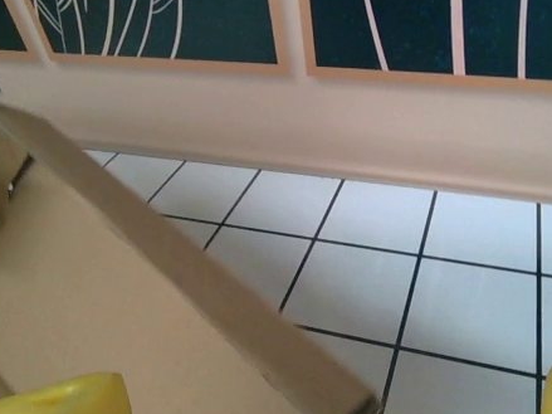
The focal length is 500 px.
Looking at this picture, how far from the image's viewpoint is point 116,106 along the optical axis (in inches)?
25.95

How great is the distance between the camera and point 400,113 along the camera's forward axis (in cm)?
50.1

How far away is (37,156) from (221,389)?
0.157m

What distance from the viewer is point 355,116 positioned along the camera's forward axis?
1.722 feet

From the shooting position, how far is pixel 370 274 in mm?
426

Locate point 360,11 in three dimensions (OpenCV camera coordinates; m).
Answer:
(0.079, -0.182, 0.458)

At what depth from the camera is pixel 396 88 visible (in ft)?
1.601

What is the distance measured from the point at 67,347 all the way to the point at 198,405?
10.3cm

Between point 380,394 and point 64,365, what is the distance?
20.5cm

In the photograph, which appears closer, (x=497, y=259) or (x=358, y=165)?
(x=497, y=259)

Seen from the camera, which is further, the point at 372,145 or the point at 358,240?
the point at 372,145

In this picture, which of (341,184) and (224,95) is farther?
(224,95)

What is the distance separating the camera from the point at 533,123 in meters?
0.450

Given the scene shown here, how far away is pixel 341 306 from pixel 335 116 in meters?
0.223

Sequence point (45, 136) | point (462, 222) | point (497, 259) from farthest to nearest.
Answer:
point (462, 222) → point (497, 259) → point (45, 136)

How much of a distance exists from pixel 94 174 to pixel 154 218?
0.047m

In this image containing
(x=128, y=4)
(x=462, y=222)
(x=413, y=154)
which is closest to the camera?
(x=462, y=222)

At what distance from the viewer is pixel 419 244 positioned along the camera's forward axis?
445mm

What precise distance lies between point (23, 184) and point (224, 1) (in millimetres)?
277

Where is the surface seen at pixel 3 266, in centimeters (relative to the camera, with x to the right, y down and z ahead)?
(-18.3, 4.0, 35.1)

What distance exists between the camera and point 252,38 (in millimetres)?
521

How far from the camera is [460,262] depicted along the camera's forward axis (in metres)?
0.419

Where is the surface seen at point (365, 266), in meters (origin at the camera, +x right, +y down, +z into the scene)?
(0.079, 0.052, 0.435)
